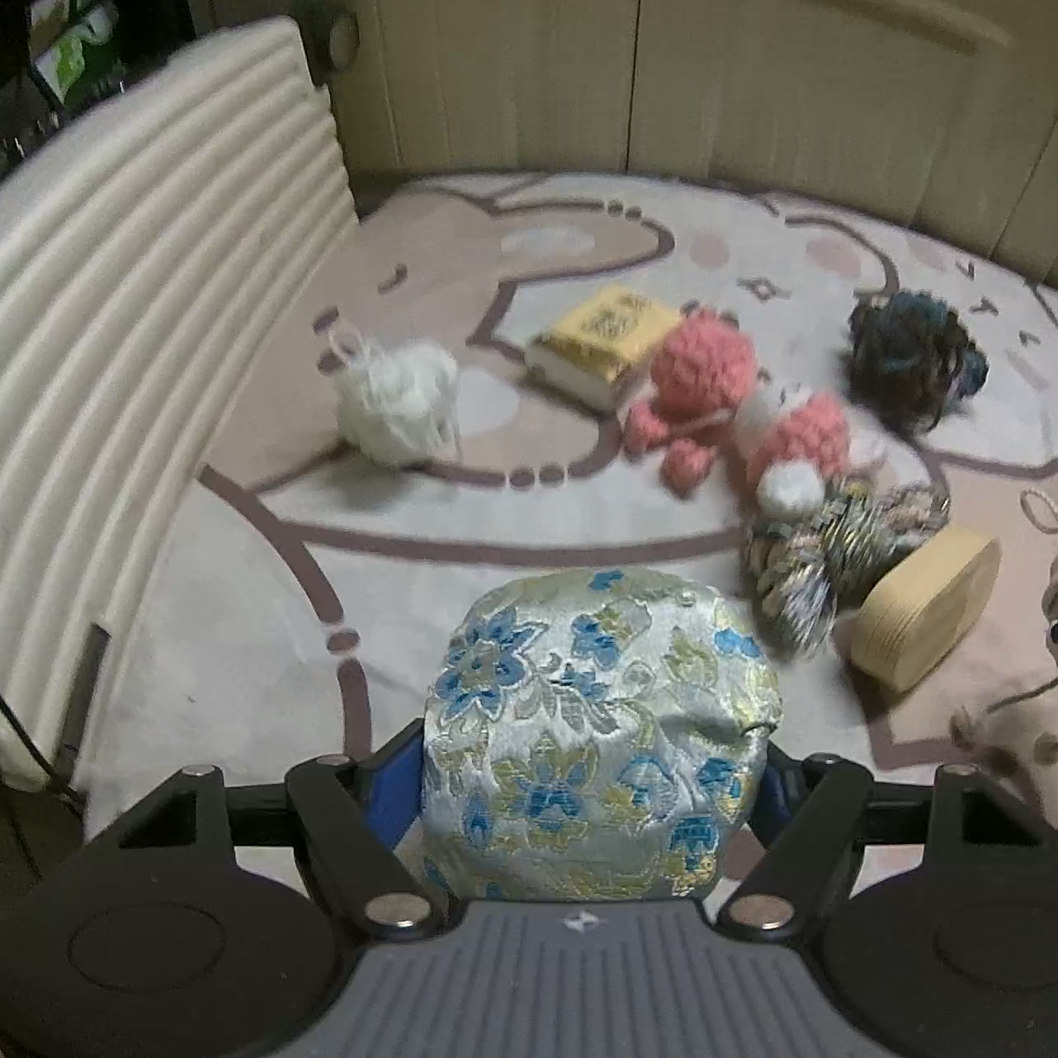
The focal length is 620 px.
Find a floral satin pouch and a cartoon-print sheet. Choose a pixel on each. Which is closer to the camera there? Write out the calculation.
Floral satin pouch: at (602, 716), depth ≈ 11.2 cm
Cartoon-print sheet: at (313, 583), depth ≈ 26.3 cm
Compare the depths: 11.2 < 26.3
Closer to the camera: floral satin pouch
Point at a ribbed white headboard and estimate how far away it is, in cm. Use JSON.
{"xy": [96, 314], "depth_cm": 20.0}
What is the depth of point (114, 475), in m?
0.24
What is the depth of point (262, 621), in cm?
25.5
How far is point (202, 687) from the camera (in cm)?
23.9
